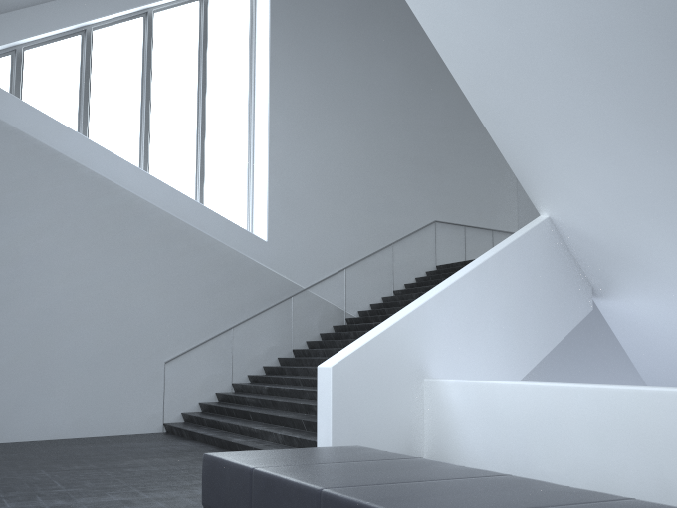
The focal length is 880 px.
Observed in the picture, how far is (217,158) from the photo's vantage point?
18.2 m

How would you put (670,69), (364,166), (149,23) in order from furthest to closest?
(364,166) → (149,23) → (670,69)

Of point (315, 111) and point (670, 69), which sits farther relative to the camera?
point (315, 111)

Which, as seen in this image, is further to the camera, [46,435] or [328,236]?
[328,236]

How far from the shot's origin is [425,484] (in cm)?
563

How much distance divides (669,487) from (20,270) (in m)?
10.8

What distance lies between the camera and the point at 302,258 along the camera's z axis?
1872 centimetres

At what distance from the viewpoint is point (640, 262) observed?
13771 mm

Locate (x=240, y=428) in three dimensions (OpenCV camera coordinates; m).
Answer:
(-1.50, 2.67, 13.61)

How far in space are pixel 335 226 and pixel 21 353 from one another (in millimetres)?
7438

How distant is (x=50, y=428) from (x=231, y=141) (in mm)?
6928

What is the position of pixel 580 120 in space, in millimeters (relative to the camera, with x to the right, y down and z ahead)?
(3202, -1770, 11617)

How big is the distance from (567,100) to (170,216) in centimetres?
815

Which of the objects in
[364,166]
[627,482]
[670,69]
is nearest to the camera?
[627,482]

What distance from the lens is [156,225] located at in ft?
53.8

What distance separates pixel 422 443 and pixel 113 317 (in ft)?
22.0

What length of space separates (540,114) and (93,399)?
8.86 m

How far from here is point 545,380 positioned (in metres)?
22.7

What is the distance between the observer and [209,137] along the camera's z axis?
18.1 meters

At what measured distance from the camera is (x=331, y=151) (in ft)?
64.1

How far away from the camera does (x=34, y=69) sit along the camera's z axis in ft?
51.5

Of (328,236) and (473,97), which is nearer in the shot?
(473,97)

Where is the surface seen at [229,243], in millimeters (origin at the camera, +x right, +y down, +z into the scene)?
(-2160, -210, 17491)
